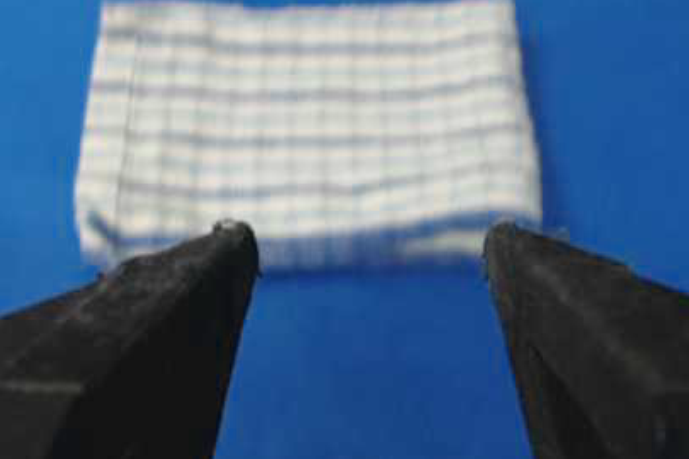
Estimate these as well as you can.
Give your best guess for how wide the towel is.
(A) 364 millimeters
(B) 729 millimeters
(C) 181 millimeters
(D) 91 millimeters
(C) 181 millimeters
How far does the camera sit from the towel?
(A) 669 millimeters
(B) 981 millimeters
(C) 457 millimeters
(C) 457 millimeters
